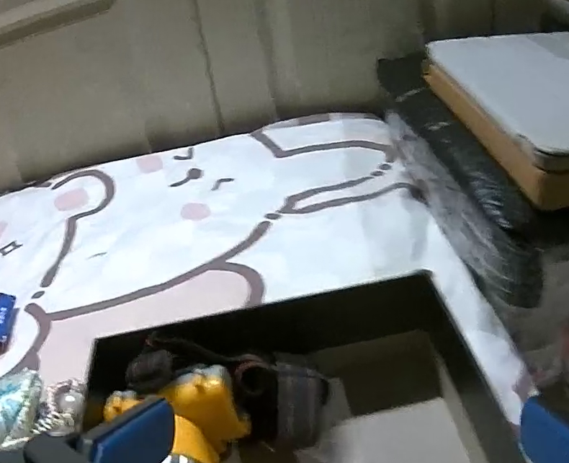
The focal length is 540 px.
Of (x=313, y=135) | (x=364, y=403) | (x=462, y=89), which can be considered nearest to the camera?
(x=364, y=403)

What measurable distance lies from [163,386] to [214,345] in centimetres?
4.2

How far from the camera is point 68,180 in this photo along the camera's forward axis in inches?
24.42

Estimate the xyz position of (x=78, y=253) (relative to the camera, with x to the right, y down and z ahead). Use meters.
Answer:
(-0.199, 0.018, 0.491)

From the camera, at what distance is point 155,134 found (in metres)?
0.645

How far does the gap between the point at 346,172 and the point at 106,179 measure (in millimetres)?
279

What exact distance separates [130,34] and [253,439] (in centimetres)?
47.4

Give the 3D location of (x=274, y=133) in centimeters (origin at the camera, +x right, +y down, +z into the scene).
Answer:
(-1.2, -11.3, 61.5)

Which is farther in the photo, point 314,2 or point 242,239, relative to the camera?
point 314,2

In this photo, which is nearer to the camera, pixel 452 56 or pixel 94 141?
pixel 452 56

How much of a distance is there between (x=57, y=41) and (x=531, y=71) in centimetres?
50.8

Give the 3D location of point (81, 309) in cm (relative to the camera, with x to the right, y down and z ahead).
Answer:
(-17.0, 6.1, 42.1)

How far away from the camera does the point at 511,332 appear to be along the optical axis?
36.0 cm

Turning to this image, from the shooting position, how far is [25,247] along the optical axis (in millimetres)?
524

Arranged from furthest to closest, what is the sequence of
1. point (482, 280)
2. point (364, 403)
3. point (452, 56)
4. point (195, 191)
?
point (195, 191) → point (452, 56) → point (482, 280) → point (364, 403)

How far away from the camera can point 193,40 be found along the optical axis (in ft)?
1.919

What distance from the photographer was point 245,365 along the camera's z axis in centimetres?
27.8

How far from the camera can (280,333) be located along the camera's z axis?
0.991 feet

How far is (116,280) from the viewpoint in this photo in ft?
1.461

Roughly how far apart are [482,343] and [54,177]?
0.545 meters

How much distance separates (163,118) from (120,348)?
401 mm

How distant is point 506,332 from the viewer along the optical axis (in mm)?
345

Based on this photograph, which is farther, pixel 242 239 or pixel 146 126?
pixel 146 126
